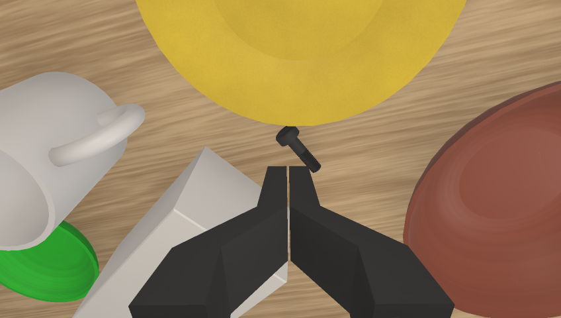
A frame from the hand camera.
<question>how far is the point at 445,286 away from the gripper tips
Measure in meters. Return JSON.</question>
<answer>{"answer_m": 0.178}</answer>
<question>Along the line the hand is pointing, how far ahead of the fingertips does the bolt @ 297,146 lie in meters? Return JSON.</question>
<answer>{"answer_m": 0.099}</answer>
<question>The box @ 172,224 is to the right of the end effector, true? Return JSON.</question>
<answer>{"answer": false}</answer>
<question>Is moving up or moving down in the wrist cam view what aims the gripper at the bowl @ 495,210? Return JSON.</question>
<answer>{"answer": "down"}</answer>
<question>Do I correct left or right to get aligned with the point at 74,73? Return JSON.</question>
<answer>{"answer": "left"}</answer>
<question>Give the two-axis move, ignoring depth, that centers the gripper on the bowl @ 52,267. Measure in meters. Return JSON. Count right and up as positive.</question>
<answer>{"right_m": -0.202, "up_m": -0.162}</answer>
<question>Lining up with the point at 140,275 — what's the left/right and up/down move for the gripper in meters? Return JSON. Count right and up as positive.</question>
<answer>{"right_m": -0.085, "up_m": -0.092}</answer>
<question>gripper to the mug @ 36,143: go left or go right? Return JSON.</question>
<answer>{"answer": "left"}</answer>
